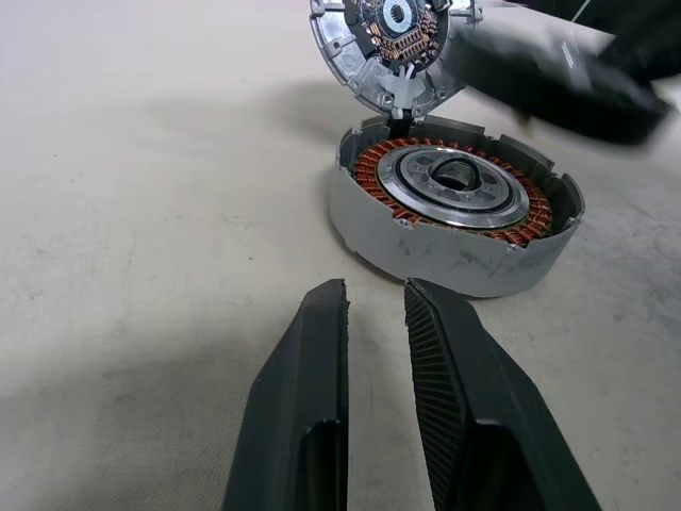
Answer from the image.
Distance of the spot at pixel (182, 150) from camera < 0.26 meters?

Yes.

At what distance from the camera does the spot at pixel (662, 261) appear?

About 0.175 meters.

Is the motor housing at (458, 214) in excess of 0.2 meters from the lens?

No.

